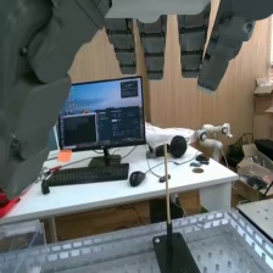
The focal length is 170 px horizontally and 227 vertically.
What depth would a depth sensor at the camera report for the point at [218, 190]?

79 cm

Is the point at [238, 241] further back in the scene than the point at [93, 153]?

nope

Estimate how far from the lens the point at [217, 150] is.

261 cm

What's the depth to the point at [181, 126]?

276 cm

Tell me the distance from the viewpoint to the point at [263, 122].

284 cm

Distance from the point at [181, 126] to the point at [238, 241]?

246 cm

